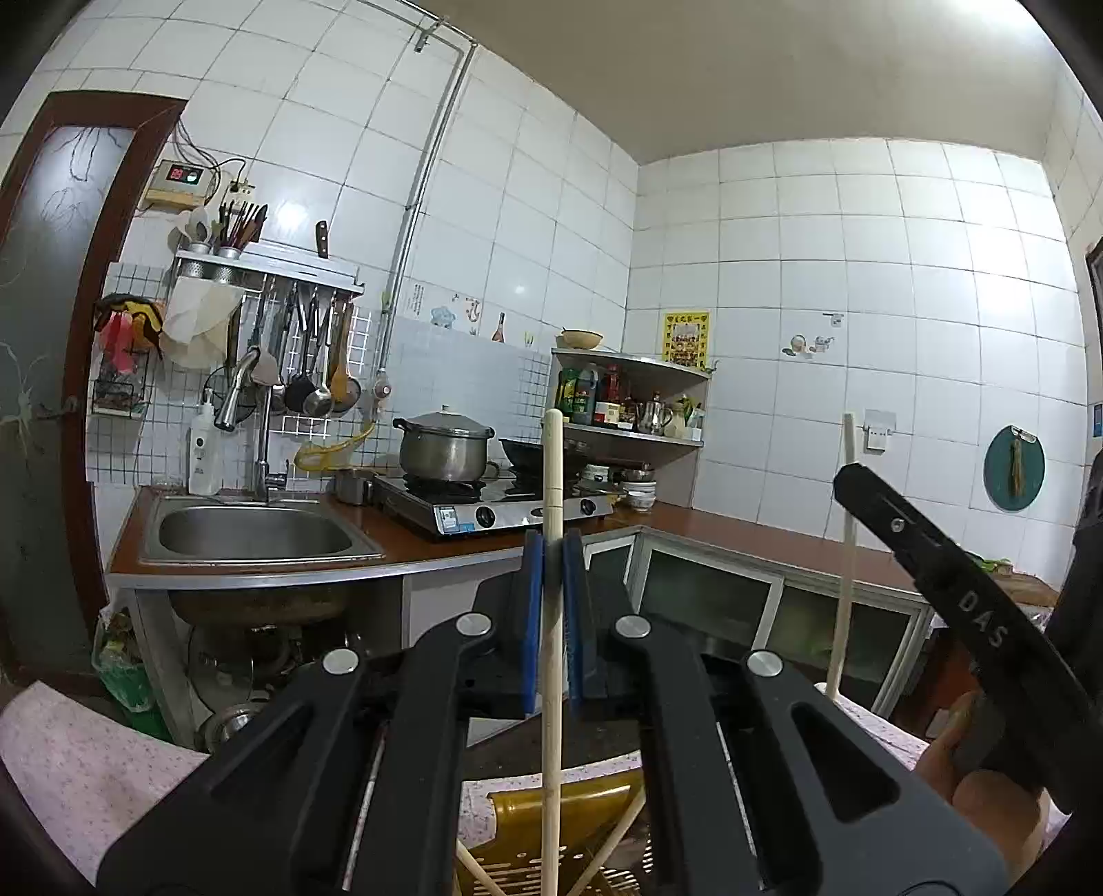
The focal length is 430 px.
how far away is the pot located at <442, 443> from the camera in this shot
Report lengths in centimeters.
Maybe 106.8 cm.
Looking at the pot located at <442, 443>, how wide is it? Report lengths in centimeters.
Around 23.0 cm, I'd say.
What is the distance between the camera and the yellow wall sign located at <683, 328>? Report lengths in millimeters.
2013 mm or so.
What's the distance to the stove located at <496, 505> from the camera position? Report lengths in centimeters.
I'd say 106.9 cm.
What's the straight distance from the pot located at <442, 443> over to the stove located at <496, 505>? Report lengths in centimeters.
Best guess: 20.9 cm.
